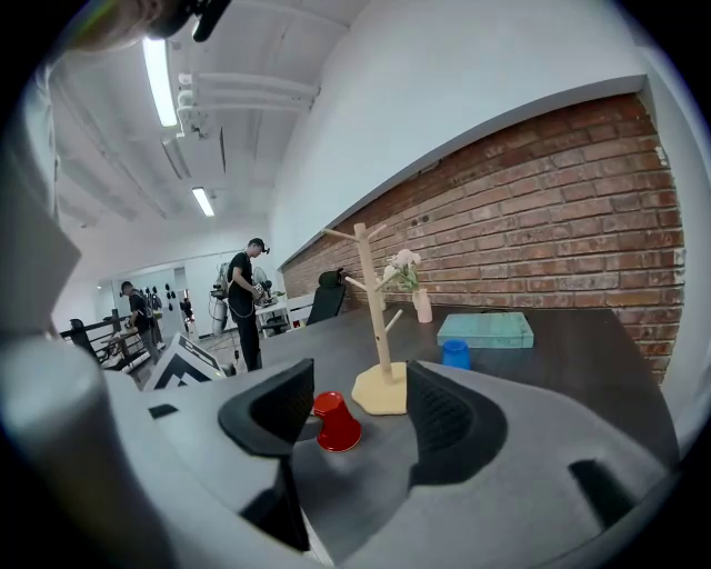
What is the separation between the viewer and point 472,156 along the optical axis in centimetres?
51.6

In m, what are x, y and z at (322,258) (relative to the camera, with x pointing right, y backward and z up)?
(-0.399, -1.963, 0.240)

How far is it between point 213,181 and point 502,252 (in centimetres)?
425.3

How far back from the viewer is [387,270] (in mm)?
651

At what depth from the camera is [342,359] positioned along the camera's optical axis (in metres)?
0.478

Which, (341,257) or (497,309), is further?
(341,257)

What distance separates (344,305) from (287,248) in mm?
1877

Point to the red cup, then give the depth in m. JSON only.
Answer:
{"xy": [333, 422], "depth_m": 0.193}

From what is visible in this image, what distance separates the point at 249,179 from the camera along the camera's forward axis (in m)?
2.780

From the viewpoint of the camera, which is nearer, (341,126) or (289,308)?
(341,126)

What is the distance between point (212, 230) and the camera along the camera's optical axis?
3.779m

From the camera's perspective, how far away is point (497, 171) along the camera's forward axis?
1.511 ft

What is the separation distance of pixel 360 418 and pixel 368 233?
1103 mm

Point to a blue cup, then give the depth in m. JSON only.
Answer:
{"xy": [456, 353], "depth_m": 0.272}

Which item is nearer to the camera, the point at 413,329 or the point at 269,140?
the point at 413,329

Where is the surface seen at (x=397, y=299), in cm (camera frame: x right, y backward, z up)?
(26.5, -105.2, -13.6)

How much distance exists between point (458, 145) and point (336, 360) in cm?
90.8

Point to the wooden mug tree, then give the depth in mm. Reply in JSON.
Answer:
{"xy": [376, 306], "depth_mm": 303}

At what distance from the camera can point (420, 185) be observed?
2.491 feet

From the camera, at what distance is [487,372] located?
268 millimetres
